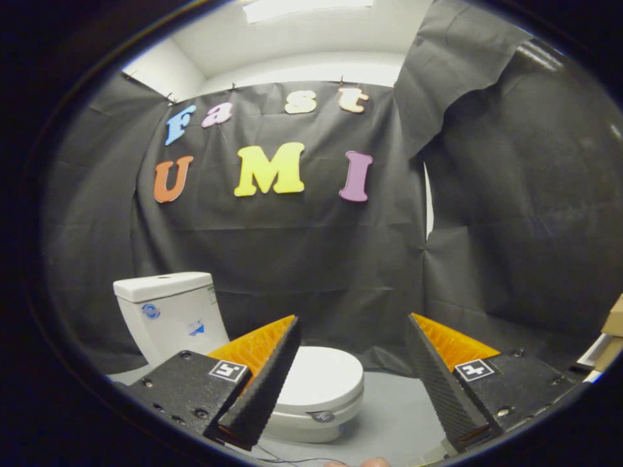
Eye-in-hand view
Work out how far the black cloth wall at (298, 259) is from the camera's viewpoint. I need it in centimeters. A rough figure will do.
116 centimeters.
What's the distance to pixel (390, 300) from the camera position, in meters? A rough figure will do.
1.06 meters.
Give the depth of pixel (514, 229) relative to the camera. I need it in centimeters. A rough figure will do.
38 centimeters.
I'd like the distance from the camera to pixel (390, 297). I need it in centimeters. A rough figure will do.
106 centimeters.
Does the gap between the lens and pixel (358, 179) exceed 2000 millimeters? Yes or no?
No.
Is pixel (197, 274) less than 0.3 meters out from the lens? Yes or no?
No.
